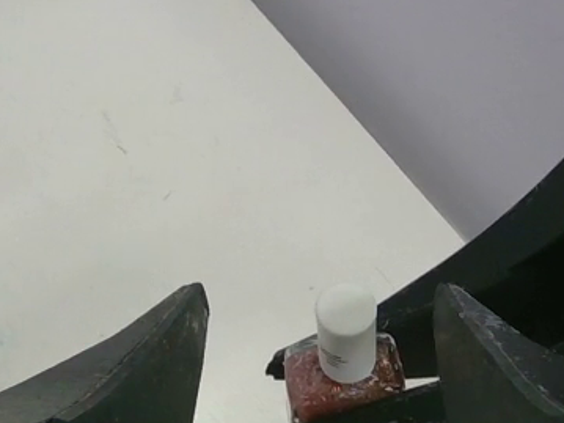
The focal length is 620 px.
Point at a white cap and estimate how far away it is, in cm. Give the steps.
Location: (346, 307)
Endpoints: (318, 333), (376, 333)
Apparent span = 376 - 318 = 58 px
Physical span ≈ 1.5 cm
Distance from the camera = focal length × physical span / apparent span = 620 × 1.5 / 58 = 16.0 cm
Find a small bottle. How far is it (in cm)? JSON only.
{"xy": [340, 370], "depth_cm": 17.1}
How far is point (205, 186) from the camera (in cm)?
64.6
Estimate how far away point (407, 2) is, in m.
0.729
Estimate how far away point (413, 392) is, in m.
0.178
